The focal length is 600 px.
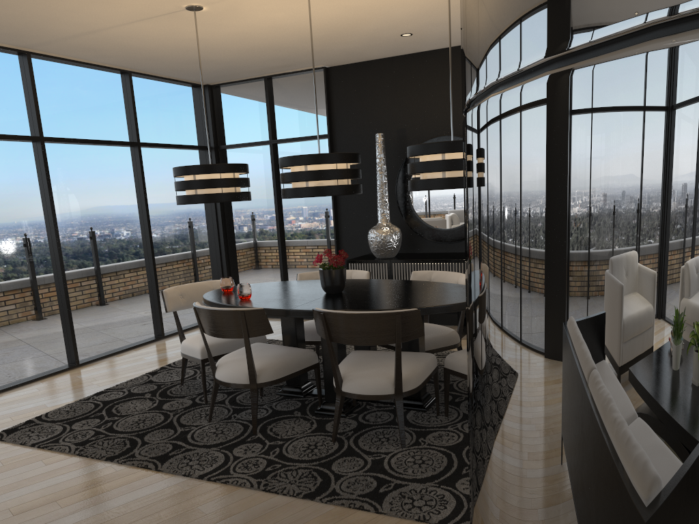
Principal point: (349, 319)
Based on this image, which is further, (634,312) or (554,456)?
(554,456)

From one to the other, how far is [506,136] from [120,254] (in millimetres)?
6193

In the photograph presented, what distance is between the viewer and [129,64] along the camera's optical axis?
5696 mm

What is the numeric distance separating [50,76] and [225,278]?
260 centimetres

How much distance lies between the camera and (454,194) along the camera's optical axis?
19.8 feet

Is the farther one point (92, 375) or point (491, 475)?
point (92, 375)

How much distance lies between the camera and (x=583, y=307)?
269 millimetres

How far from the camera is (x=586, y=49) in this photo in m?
0.25

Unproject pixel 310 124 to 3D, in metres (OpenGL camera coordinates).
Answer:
(-0.42, 2.13, -6.57)

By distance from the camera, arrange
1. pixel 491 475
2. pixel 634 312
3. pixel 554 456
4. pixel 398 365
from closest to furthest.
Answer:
pixel 634 312, pixel 554 456, pixel 491 475, pixel 398 365

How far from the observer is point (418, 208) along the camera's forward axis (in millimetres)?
6221

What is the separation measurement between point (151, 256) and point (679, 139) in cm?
651

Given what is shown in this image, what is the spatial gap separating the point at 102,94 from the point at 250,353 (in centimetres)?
362

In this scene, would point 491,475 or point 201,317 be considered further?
point 201,317

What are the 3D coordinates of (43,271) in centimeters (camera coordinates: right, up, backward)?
(-267, 42, -526)

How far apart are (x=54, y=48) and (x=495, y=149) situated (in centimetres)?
571

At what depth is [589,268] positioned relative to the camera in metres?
0.26

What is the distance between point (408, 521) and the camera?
8.71 feet

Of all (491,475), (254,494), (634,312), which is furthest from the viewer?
(254,494)

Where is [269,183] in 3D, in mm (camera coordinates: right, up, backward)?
(-924, 1574, -6944)

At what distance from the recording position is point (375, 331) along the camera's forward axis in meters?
3.24

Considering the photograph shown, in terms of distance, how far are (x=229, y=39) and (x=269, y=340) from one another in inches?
109

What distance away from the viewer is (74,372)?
5.39 meters
